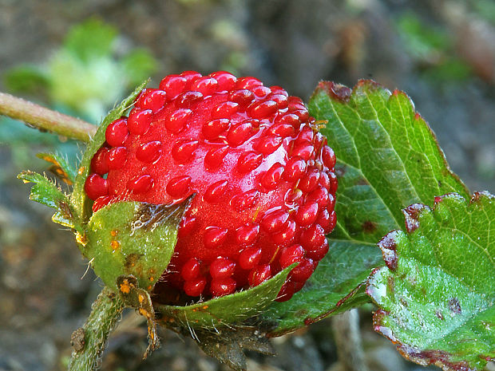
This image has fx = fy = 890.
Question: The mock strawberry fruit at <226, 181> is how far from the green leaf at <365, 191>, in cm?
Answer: 1.0 centimeters

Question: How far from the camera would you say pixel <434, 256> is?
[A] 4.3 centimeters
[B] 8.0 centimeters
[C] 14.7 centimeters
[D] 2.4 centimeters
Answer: [A] 4.3 centimeters

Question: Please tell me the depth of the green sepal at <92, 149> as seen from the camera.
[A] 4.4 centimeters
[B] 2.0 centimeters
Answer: [A] 4.4 centimeters

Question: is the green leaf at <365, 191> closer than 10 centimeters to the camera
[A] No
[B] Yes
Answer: [B] Yes

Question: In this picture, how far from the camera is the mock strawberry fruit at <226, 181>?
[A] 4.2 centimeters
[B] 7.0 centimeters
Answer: [A] 4.2 centimeters

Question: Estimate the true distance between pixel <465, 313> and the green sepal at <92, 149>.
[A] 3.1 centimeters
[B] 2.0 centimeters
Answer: [B] 2.0 centimeters

